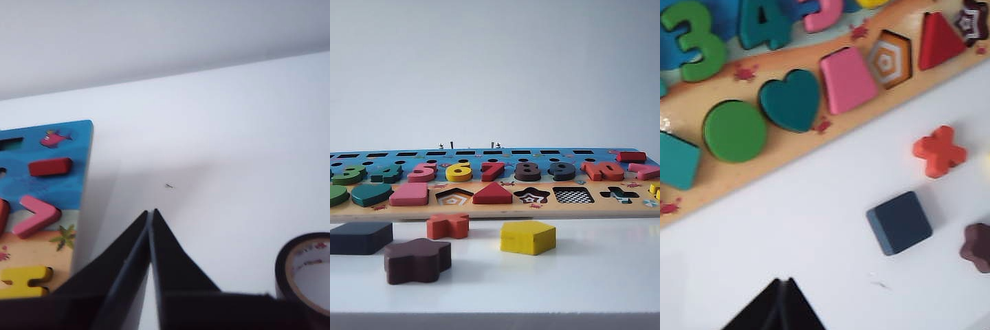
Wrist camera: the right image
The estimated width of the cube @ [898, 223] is 1.4 inches.
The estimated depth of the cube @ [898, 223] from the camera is 11.0 inches.
